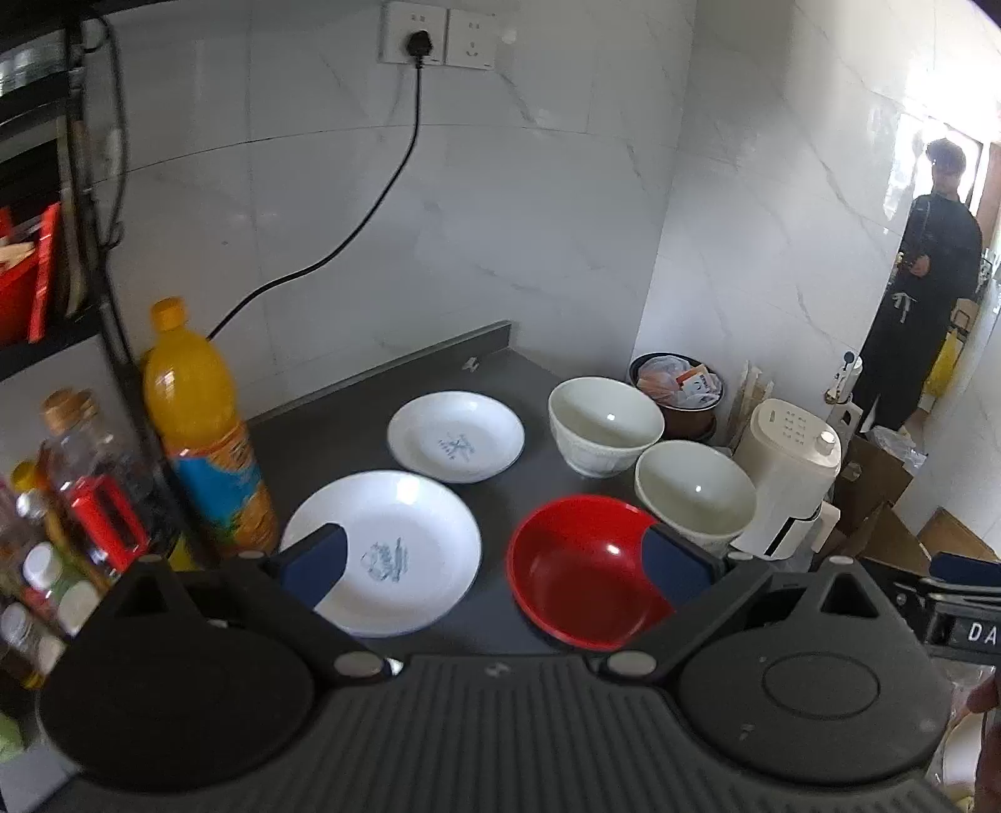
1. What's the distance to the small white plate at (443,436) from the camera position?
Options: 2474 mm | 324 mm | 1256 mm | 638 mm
638 mm
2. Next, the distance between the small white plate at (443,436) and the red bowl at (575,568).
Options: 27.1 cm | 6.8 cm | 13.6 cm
27.1 cm
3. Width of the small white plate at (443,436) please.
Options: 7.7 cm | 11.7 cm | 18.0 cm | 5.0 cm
18.0 cm
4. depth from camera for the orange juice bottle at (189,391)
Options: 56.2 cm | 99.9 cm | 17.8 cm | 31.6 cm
31.6 cm
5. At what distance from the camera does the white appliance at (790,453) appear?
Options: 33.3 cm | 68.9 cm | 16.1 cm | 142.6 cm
68.9 cm
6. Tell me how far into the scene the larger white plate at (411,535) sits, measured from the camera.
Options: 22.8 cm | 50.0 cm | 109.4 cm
50.0 cm
